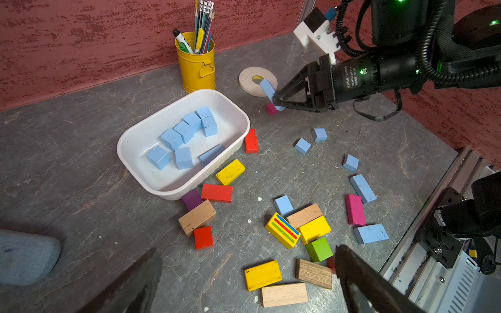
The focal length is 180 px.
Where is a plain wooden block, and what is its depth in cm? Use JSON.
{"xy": [282, 295], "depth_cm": 28.4}
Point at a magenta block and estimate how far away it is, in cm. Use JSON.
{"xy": [353, 200], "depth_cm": 38.3}
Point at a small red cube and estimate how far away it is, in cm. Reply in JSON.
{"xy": [204, 241], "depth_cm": 29.3}
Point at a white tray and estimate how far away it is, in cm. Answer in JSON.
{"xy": [169, 183], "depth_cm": 36.0}
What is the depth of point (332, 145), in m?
0.474
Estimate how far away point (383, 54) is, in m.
0.232
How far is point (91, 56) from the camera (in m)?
0.433
